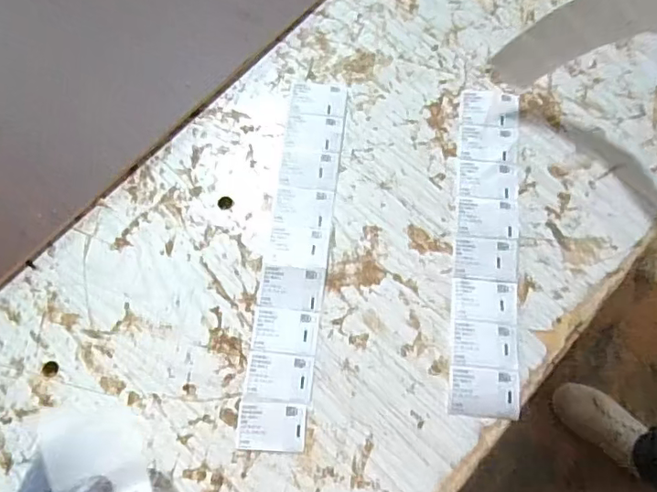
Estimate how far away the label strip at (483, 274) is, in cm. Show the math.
Endpoints: (483, 90), (483, 417)
Actual size ~ 32.0 cm
Apparent size = 417 - 90 = 327 px
Focal length ~ 560 px
Depth = focal length * actual size / apparent size = 560 * 32.0 / 327 = 54.8 cm
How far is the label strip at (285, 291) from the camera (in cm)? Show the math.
Endpoints: (318, 83), (269, 452)
Actual size ~ 36.5 cm
Apparent size = sqrt((318 - 269)**2 + (452 - 83)**2) = 372 px
Depth = focal length * actual size / apparent size = 560 * 36.5 / 372 = 54.9 cm
